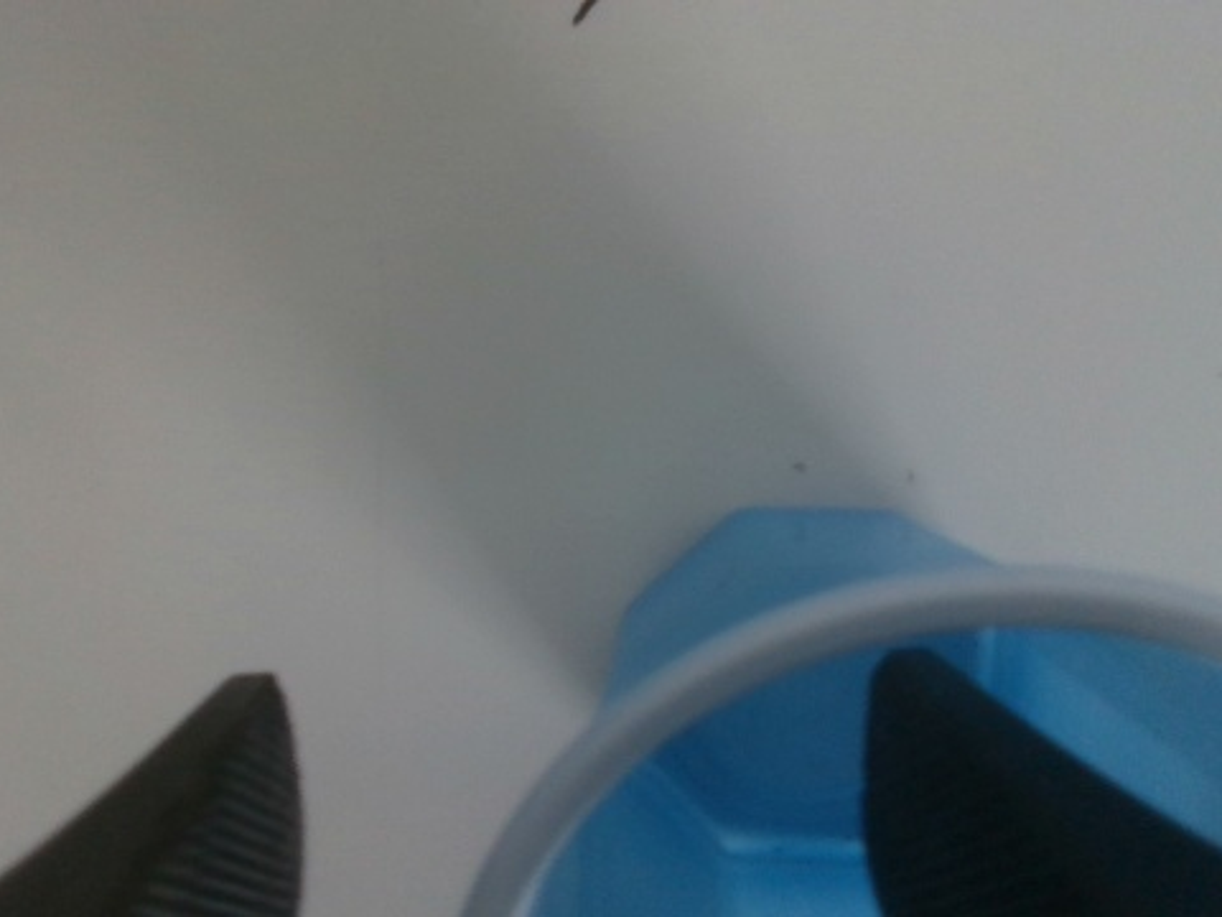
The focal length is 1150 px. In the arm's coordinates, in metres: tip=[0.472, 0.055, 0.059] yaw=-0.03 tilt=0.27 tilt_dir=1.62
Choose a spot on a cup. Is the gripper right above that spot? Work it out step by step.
Cup: pixel (803, 648)
Going straight down, the gripper lands at: (586, 657)
Offset right in the image: about 0.029 m
Offset up in the image: about 0.003 m
Image right, in the arm's axes = (cos(yaw), sin(yaw)) = (cos(-0.03), sin(-0.03)) = (1.000, -0.030)
Image up, in the arm's axes = (-sin(yaw), cos(yaw)) = (0.030, 1.000)
Move = offset right * image right + offset up * image up = 0.029 * (1.000, -0.030) + 0.003 * (0.030, 1.000) = (0.029, 0.002) m
Goal = tip + move = (0.472, 0.055) + (0.029, 0.002) = (0.501, 0.057) m
Length of the move = sqrt(0.029^2 + 0.002^2) = 0.029 m
Lined up (within 0.02 m)? 0.029 >= 0.02, so no
